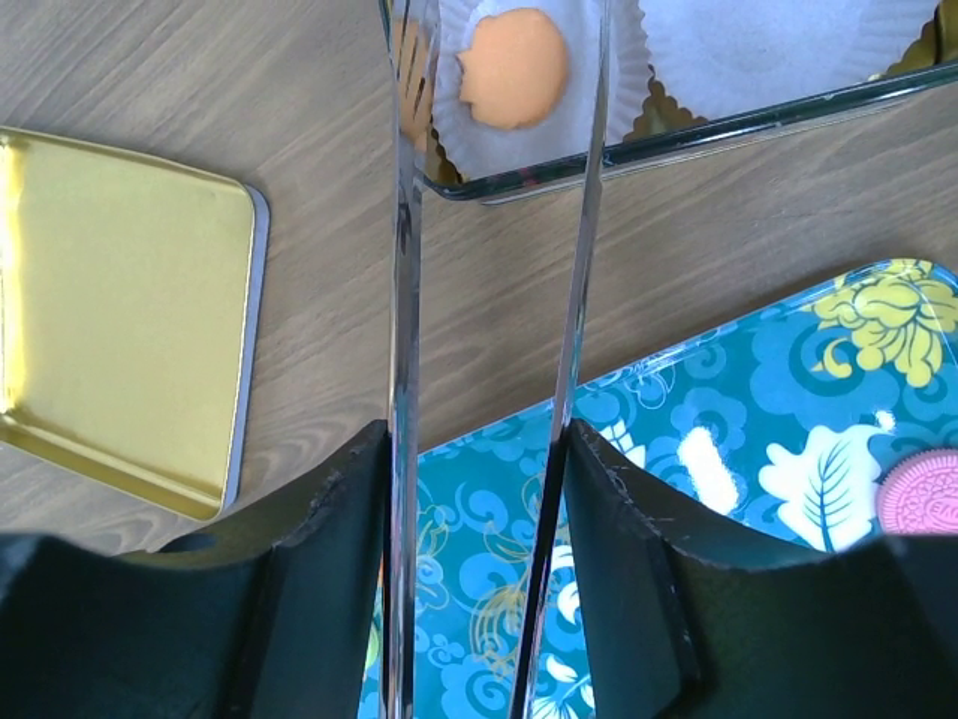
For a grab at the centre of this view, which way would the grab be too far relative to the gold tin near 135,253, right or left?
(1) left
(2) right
(2)
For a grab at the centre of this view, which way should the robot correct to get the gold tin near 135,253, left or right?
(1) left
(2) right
(1)
